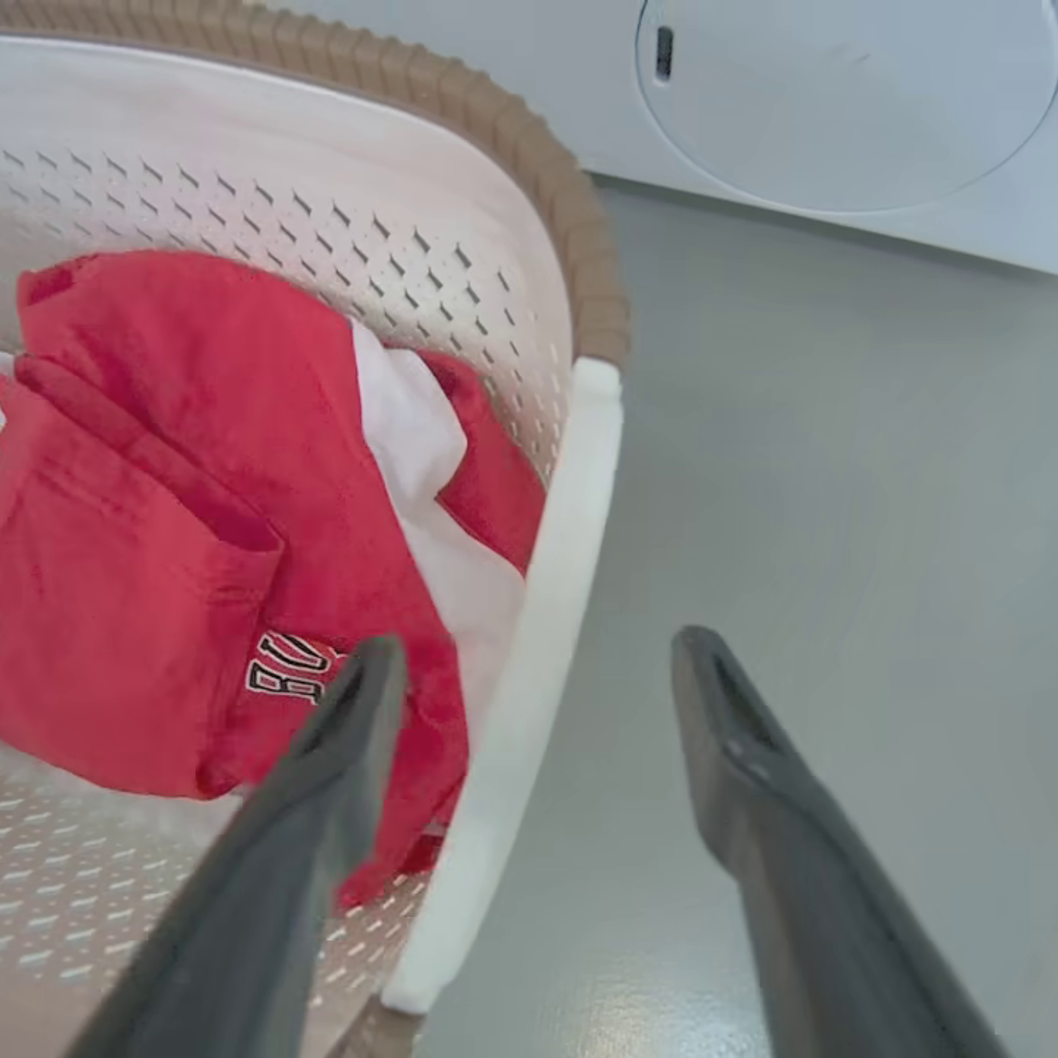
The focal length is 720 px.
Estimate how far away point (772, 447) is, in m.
0.260
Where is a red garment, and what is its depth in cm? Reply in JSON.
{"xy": [155, 567], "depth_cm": 19.1}
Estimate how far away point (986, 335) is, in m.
0.255
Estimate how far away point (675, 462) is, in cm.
26.3
